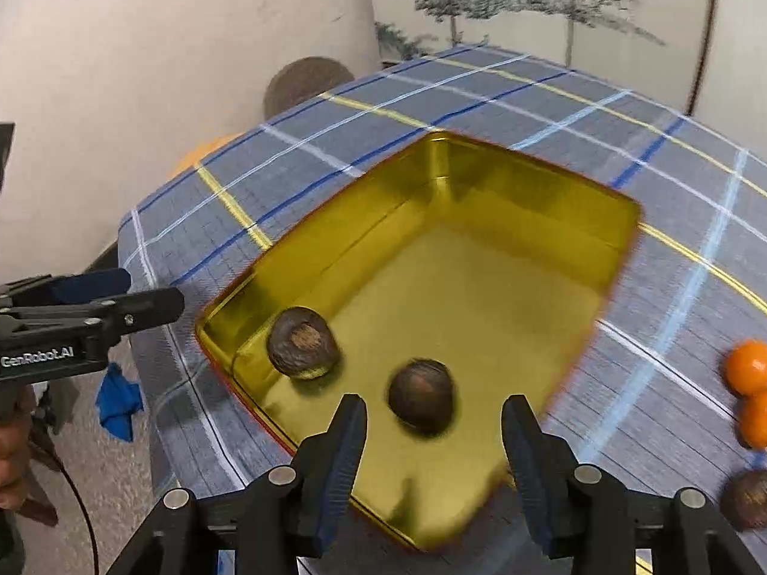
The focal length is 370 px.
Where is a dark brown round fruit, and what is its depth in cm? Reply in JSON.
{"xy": [303, 350], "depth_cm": 19.2}
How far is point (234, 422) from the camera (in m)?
0.192
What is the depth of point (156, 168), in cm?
117.1
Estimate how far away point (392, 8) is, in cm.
122.2
